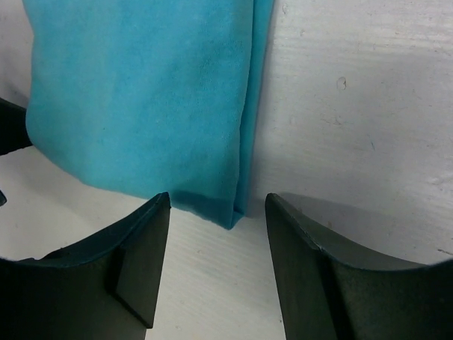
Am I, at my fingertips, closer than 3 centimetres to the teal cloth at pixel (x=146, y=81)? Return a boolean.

false

